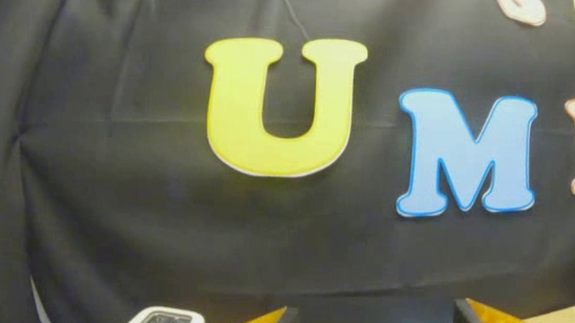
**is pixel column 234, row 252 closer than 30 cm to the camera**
no

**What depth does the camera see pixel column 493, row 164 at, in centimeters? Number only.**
66.7

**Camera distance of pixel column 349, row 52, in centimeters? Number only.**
69.6

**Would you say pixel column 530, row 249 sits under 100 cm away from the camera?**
yes

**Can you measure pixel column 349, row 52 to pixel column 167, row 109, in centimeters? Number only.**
42.8

